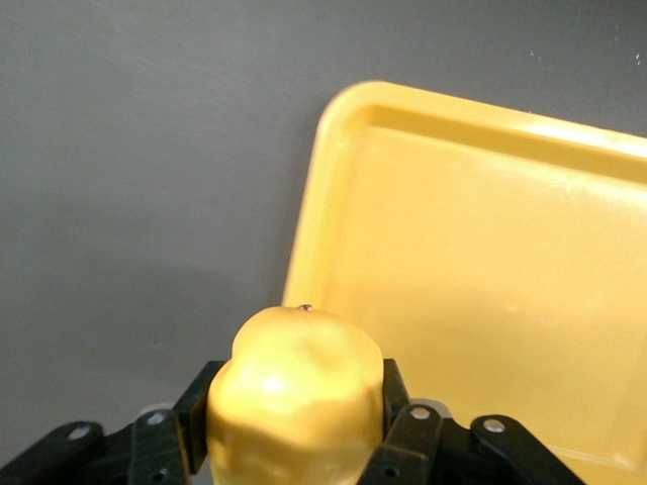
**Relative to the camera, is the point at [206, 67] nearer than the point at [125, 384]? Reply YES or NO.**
YES

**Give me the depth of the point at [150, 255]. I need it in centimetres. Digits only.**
30.7

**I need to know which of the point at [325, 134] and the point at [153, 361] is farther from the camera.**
point at [153, 361]

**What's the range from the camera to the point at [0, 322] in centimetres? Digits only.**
32.3

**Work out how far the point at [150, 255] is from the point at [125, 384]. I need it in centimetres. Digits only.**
11.5

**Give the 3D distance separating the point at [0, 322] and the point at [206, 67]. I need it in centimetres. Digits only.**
27.0

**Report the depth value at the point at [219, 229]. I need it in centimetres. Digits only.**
30.1

